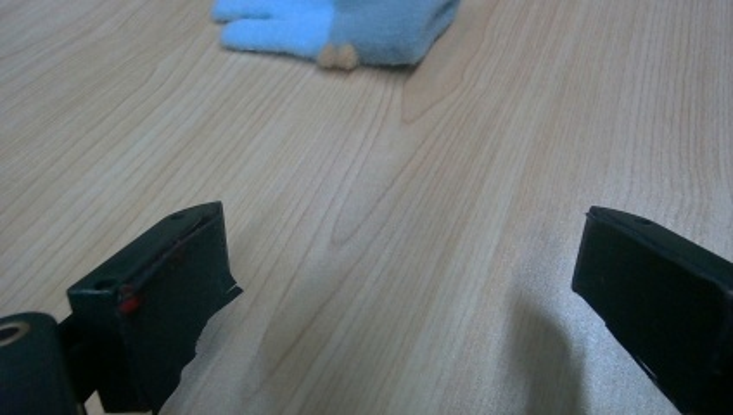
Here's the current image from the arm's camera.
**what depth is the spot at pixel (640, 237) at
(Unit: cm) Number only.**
7.1

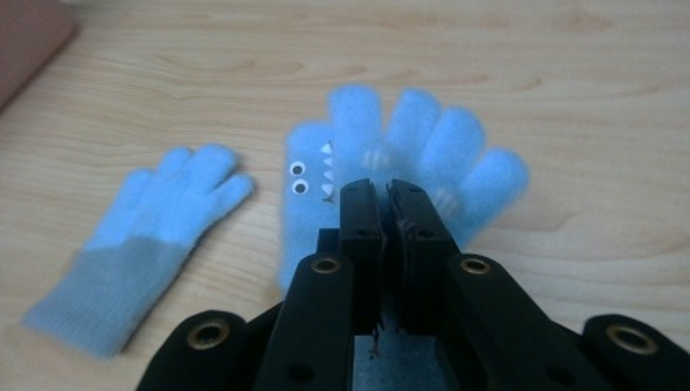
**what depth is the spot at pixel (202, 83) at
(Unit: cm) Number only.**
28.0

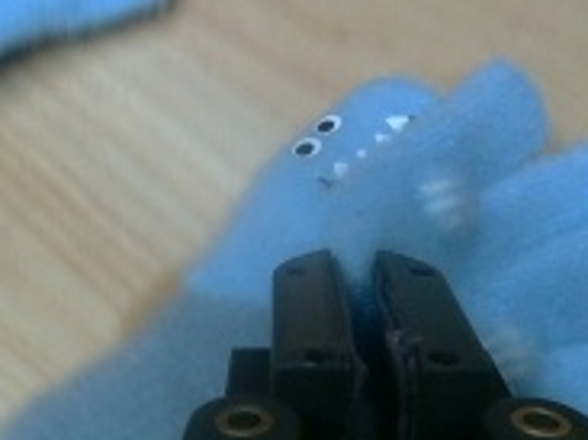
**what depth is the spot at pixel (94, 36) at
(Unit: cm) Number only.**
17.4

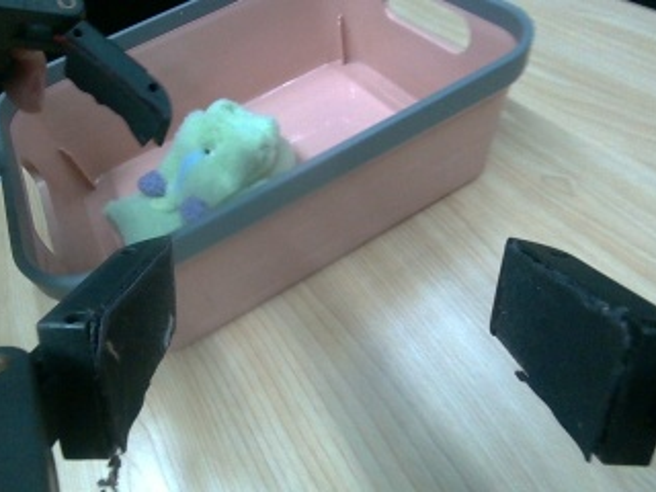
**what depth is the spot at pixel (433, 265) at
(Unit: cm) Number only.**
25.5

